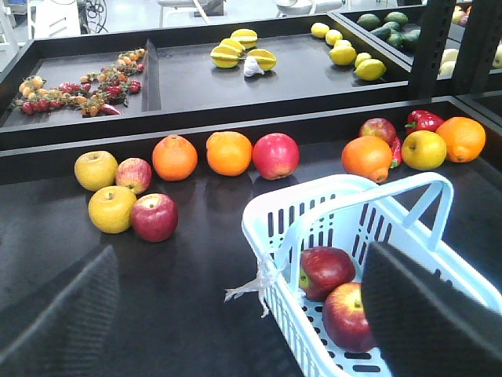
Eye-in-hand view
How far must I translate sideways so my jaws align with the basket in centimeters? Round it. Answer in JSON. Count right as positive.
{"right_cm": 10}
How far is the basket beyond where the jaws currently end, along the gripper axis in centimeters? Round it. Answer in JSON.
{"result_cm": 22}
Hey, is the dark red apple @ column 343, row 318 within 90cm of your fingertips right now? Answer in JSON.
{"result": true}
